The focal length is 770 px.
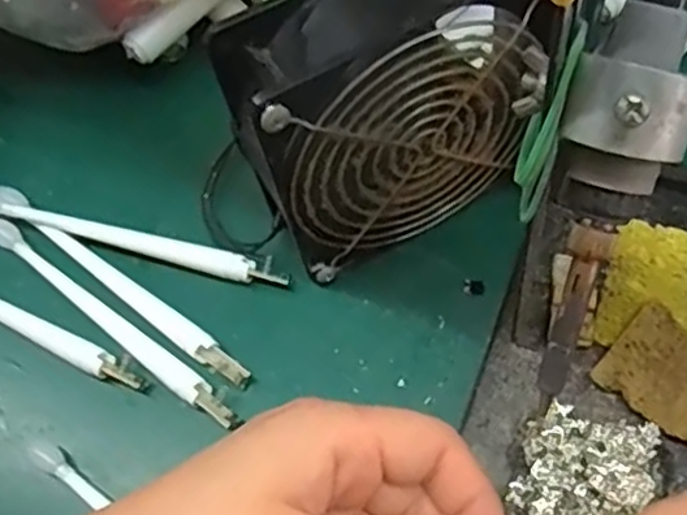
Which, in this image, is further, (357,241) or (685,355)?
(357,241)

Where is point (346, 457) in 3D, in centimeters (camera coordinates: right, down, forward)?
(0.1, 5.4, 20.6)

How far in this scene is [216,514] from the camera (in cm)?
19.0

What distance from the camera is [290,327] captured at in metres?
0.337

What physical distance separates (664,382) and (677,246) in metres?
0.063

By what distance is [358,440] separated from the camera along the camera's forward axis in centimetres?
20.8

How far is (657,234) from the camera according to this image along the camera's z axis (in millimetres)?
313

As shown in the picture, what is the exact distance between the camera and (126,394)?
330mm

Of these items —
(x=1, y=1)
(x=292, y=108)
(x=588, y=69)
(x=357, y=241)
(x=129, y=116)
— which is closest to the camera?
(x=588, y=69)

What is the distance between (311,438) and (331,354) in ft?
0.404

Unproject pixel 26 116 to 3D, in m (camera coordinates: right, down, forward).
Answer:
(-0.156, -0.069, 0.406)

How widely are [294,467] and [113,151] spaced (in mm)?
243

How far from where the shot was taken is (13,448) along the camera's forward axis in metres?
0.324

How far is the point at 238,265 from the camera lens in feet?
1.125

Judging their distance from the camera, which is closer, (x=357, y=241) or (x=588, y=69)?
(x=588, y=69)

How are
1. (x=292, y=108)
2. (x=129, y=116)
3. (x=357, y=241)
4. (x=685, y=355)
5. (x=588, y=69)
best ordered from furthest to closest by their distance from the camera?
(x=129, y=116) → (x=357, y=241) → (x=685, y=355) → (x=292, y=108) → (x=588, y=69)

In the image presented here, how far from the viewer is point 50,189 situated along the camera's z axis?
39.5 centimetres

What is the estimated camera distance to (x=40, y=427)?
327 millimetres

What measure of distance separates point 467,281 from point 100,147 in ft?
0.641

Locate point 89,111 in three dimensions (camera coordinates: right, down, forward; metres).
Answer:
(-0.125, -0.072, 0.403)

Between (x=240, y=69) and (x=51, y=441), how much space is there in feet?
0.561

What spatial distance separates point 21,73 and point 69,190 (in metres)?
0.069

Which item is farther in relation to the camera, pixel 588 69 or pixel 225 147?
pixel 225 147
